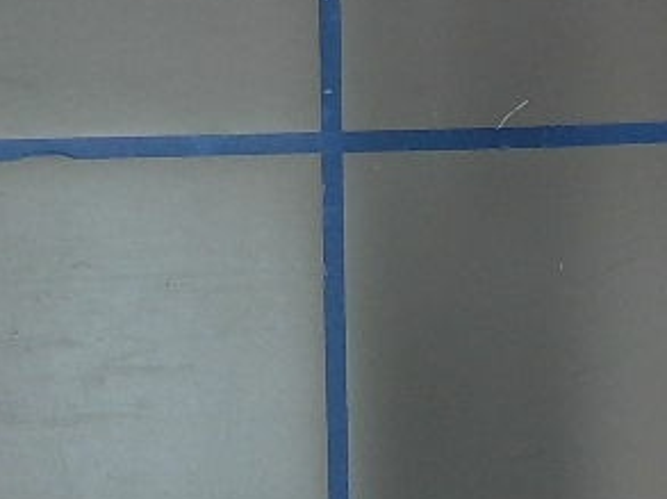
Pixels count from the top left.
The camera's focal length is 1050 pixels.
<question>Give me the depth of the spot at pixel (522, 356).
1. 13.0 centimeters 2. 99.3 centimeters 3. 50.4 centimeters 4. 25.6 centimeters</question>
<answer>3</answer>
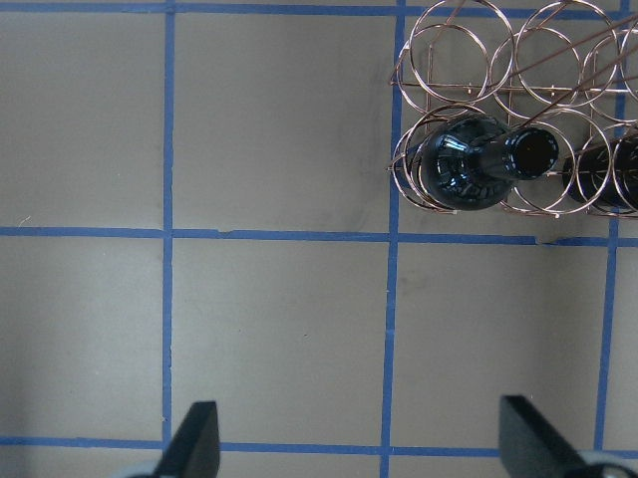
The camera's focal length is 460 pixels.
<question>Give me the depth of the spot at pixel (390, 221).
1. 23.9 centimeters 2. 49.9 centimeters 3. 104.4 centimeters</question>
<answer>2</answer>
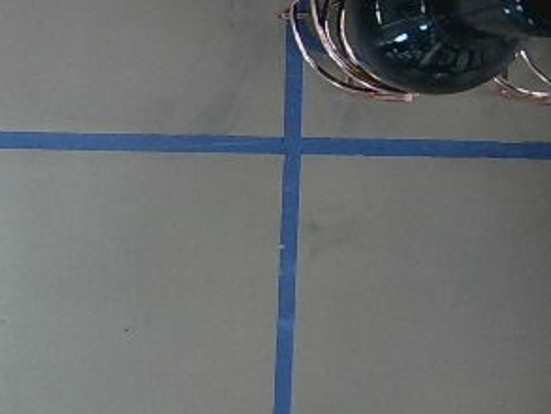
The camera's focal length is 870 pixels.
<question>Give me the depth of the spot at pixel (298, 382).
1. 52.5 centimeters 2. 97.9 centimeters</question>
<answer>1</answer>
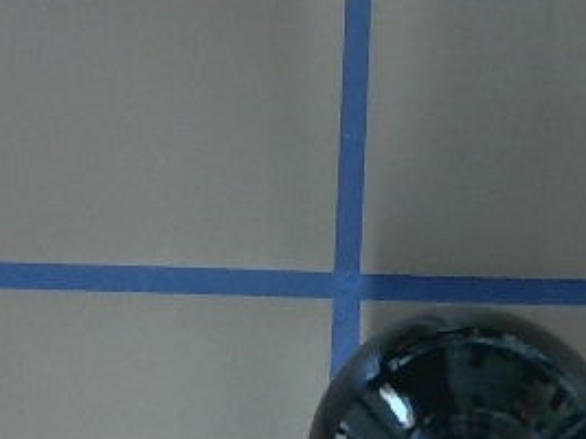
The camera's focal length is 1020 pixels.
<question>Give me the depth of the spot at pixel (317, 306).
1. 18.5 centimeters 2. 38.2 centimeters 3. 9.0 centimeters 4. 4.3 centimeters</question>
<answer>2</answer>
